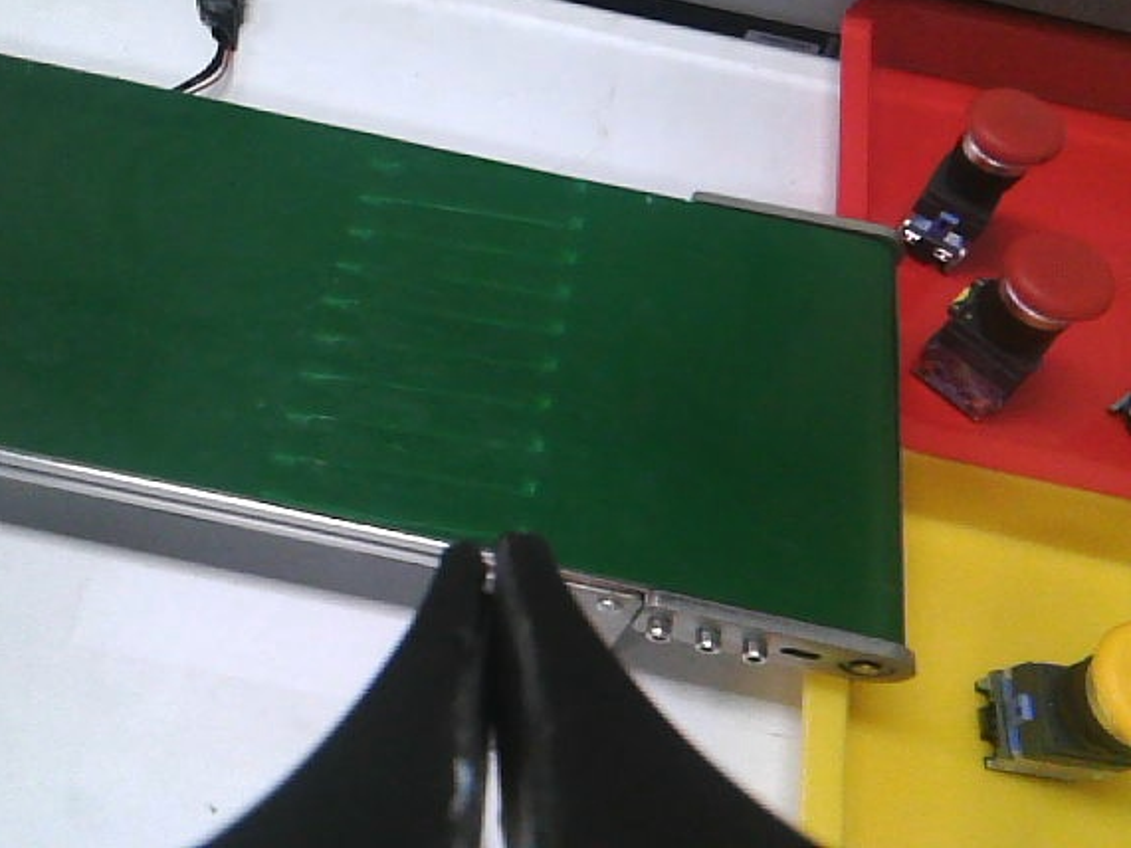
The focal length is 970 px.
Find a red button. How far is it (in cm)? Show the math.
Location: (1019, 129)
Opposite edges: (969, 127), (1062, 127)
Size in pixels = 1062 - 969 = 93 px
True size ≈ 3.6 cm
Distance from the camera = focal length * true size / size in pixels = 970 * 3.6 / 93 = 37.5 cm
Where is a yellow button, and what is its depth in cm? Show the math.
Location: (1112, 660)
Opposite edges: (1109, 633), (1109, 730)
Size in pixels = 730 - 633 = 97 px
True size ≈ 2.6 cm
Distance from the camera = focal length * true size / size in pixels = 970 * 2.6 / 97 = 26.0 cm
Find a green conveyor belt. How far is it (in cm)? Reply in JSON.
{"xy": [129, 278], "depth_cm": 32.2}
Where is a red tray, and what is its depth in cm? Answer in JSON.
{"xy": [922, 54], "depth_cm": 48.7}
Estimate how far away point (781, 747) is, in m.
0.330
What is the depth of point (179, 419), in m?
0.299
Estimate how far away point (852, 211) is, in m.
0.413
